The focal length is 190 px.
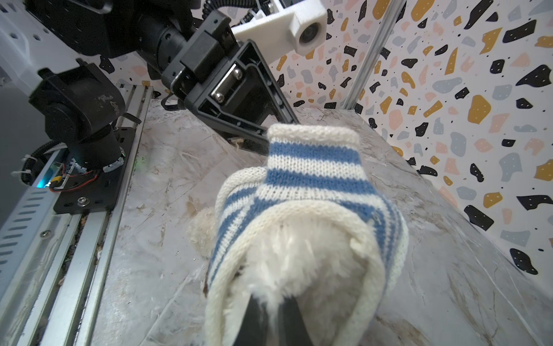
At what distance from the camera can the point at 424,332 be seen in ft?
0.901

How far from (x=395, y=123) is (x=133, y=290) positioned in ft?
2.532

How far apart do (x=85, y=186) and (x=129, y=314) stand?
203mm

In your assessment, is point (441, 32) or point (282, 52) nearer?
point (282, 52)

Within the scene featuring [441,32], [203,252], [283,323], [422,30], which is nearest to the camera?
[283,323]

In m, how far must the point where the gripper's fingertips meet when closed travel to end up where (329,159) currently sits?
0.063

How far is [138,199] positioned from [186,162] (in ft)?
0.356

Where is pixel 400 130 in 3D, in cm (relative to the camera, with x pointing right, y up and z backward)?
(42.3, 12.4, -64.2)

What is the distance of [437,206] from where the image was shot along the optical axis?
0.474 metres

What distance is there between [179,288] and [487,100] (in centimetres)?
71.5

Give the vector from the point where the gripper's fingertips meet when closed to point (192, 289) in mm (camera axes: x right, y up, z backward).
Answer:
(-102, -93, -157)

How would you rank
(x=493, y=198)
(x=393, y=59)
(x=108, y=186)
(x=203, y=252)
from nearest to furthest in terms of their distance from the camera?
(x=203, y=252) → (x=108, y=186) → (x=493, y=198) → (x=393, y=59)

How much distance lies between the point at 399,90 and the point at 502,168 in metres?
0.330

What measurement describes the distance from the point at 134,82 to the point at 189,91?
56.4 centimetres

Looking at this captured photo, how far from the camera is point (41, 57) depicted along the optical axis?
0.754 feet

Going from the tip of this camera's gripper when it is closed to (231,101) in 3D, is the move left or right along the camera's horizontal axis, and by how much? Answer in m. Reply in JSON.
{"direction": "left", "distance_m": 0.030}

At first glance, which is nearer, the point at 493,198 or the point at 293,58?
the point at 493,198

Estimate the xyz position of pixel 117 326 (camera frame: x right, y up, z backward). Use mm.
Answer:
(-169, -160, -213)

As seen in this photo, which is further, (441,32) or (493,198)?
(441,32)

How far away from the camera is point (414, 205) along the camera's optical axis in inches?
18.03

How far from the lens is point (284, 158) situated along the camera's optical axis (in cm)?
9.6

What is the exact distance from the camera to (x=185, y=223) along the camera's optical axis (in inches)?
12.23

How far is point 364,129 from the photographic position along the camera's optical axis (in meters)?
0.678

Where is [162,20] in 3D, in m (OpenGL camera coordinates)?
(-0.101, 0.129, -0.180)

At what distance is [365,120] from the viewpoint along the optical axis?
76.5 centimetres

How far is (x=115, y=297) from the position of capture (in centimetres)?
23.0

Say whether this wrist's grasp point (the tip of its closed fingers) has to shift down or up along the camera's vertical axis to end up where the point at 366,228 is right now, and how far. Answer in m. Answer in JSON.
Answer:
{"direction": "up", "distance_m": 0.029}
